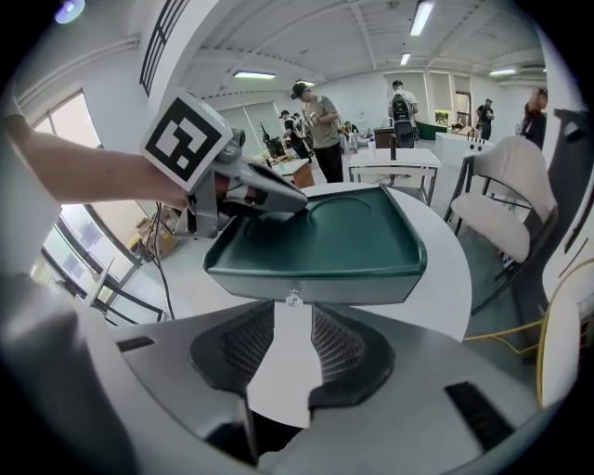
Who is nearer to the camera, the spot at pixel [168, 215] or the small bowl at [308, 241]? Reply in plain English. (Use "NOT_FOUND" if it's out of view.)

NOT_FOUND

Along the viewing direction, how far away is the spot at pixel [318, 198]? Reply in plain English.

It's roughly 20.9 cm from the lens.

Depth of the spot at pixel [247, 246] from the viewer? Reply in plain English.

Somewhere near 18.2 cm.

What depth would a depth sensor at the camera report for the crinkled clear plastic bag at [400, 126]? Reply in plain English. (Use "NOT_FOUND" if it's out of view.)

NOT_FOUND

